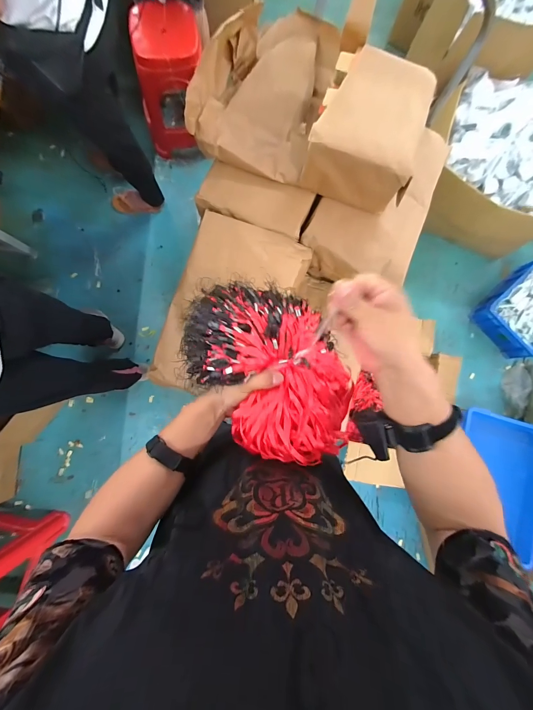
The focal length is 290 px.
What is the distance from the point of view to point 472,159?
124.1cm

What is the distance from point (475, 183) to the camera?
1.266m

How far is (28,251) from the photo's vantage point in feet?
4.807

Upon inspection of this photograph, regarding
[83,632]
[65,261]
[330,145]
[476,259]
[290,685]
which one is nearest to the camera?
[290,685]

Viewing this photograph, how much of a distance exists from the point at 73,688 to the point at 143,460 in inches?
8.85

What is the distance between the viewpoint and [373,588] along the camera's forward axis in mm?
238

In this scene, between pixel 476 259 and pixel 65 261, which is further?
pixel 476 259

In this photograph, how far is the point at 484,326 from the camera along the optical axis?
1.607 metres

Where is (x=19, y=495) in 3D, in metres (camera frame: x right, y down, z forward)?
(-1.174, 0.666, 1.369)

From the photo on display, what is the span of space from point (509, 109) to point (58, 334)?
6.740ft

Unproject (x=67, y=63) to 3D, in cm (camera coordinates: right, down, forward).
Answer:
(-51.3, -75.0, 74.2)

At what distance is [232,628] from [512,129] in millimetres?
1904

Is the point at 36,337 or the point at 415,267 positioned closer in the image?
the point at 36,337

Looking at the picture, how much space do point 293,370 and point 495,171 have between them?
1.511 metres

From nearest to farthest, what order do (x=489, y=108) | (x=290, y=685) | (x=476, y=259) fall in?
(x=290, y=685) < (x=489, y=108) < (x=476, y=259)

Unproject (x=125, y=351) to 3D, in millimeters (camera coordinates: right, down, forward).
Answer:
(-746, -17, 1521)

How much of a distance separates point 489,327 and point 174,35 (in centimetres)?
201.8

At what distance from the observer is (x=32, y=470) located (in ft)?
4.555

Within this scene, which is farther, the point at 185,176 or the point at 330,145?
the point at 185,176

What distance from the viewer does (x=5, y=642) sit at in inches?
8.69

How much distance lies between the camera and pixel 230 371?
1.283 feet

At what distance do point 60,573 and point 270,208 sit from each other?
0.988 metres

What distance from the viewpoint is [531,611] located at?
250mm
